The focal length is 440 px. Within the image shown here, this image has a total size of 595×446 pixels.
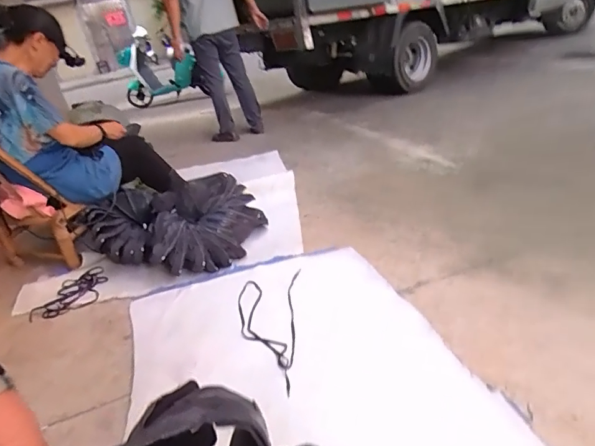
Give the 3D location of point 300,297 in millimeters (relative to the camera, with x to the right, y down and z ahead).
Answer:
(9, 230, 1356)

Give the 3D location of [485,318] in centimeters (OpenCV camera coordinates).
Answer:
(50.0, 25.4, 116.6)

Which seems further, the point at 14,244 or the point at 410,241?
the point at 14,244

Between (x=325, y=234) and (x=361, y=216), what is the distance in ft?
0.68

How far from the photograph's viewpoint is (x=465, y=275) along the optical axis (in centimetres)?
136.2

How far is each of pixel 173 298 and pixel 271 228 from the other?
473mm

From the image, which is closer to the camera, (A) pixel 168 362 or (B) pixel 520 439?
(B) pixel 520 439

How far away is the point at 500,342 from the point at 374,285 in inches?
15.27

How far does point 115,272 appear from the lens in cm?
165.0

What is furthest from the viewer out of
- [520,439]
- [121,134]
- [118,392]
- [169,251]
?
[121,134]

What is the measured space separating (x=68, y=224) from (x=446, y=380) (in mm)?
1418

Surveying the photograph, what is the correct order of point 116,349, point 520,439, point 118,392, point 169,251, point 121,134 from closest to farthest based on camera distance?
point 520,439 → point 118,392 → point 116,349 → point 169,251 → point 121,134

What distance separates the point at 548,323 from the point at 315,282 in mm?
657

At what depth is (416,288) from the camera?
1304 millimetres

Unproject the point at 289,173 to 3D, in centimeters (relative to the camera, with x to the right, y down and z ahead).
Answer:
(-3.8, -24.2, 214.5)

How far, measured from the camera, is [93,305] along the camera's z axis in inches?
58.55

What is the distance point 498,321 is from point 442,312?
14.1 cm

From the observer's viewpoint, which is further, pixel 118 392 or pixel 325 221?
pixel 325 221

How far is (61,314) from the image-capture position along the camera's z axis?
57.70 inches

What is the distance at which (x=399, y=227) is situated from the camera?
5.634 feet

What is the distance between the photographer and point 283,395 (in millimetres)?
1019

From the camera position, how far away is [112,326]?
135.2cm

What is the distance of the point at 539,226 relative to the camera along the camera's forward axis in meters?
1.54
